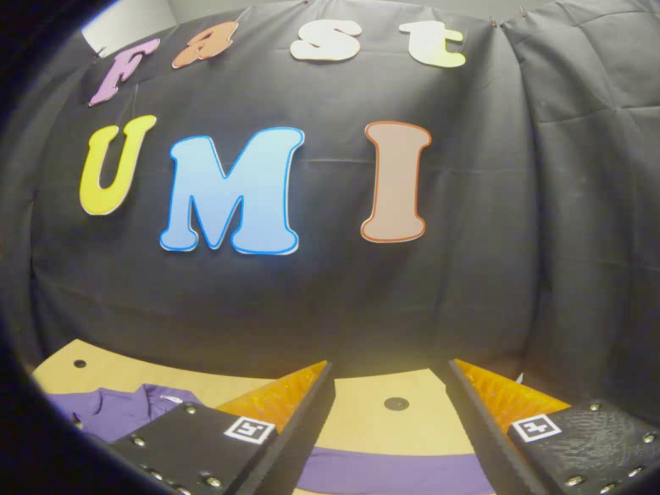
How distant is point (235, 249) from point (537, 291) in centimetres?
73.2

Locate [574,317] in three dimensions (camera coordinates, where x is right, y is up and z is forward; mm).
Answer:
(503, -182, 388)

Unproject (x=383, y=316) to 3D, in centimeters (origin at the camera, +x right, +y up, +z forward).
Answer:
(12.9, -19.9, 66.0)

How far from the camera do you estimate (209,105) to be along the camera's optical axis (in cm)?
58.7

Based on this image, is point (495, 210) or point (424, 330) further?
point (424, 330)

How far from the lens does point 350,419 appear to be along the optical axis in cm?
43.0

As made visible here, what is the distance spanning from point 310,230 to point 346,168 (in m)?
0.182

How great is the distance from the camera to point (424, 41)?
588 mm

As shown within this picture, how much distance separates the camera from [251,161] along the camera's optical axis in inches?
23.19

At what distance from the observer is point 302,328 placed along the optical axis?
0.640 meters

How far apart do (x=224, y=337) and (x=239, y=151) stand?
1.670ft

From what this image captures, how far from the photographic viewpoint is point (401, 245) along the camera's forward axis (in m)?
0.649

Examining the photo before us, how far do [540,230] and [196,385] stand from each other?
3.130 feet

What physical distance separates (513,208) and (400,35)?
2.349 feet

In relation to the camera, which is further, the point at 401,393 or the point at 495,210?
the point at 495,210

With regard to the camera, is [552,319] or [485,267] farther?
[485,267]

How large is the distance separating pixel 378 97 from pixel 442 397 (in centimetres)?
83.4

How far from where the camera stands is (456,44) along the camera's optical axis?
589 millimetres

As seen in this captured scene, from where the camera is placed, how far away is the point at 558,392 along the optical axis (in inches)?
14.51

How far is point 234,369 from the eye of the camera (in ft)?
2.103

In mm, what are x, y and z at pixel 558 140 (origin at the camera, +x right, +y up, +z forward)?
(554, 313, 452)
